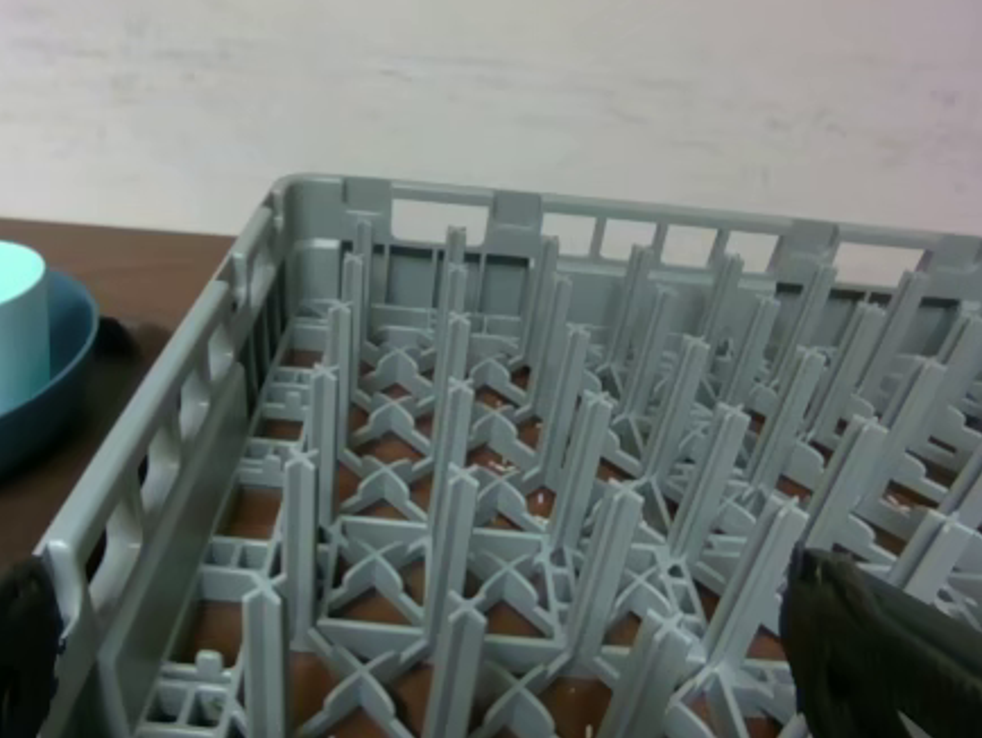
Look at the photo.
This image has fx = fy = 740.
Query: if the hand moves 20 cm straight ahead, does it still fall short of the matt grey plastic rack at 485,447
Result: yes
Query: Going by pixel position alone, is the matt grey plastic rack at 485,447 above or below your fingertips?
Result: above
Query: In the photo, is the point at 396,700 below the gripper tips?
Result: yes
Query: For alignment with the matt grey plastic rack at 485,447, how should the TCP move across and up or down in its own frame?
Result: right by 40 mm, then down by 132 mm
